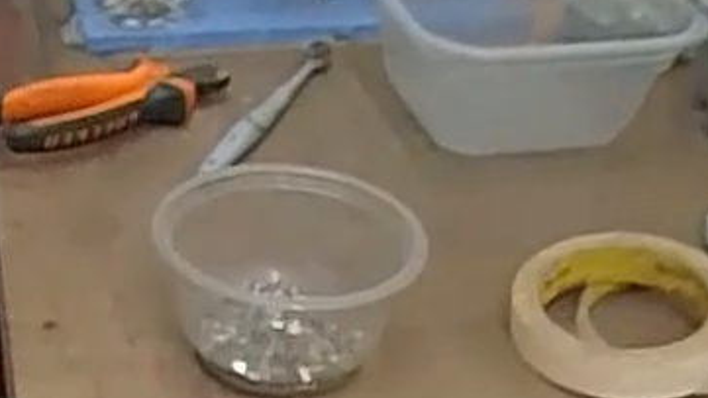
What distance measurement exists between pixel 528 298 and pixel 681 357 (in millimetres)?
71

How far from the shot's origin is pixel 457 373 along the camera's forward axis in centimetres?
59.2

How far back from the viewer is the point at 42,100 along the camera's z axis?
0.742 meters

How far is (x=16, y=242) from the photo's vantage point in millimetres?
643

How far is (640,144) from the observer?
30.32 inches

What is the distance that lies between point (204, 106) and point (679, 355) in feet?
1.039

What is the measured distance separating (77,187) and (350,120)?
176 millimetres

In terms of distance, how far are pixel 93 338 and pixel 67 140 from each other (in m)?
0.152

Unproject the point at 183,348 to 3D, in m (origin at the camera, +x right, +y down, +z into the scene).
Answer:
(-0.077, 0.067, 0.587)

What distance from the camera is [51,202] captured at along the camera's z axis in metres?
0.675

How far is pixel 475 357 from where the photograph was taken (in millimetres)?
610

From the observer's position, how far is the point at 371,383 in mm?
574

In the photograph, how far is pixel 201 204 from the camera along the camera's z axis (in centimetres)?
60.2

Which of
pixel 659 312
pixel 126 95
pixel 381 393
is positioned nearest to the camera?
pixel 381 393

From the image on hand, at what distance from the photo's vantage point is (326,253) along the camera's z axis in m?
0.613

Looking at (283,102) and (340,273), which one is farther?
(283,102)

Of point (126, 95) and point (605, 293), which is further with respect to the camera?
point (126, 95)

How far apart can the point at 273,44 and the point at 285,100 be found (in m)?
0.082

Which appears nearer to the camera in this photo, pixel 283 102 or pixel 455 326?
pixel 455 326

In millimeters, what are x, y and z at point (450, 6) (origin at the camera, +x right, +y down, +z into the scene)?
(66, -132, 926)

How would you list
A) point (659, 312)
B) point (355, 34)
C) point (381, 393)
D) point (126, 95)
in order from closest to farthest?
point (381, 393)
point (659, 312)
point (126, 95)
point (355, 34)

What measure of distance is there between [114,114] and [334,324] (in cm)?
20.5

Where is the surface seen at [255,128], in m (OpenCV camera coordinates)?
(-0.056, -0.040, 0.755)
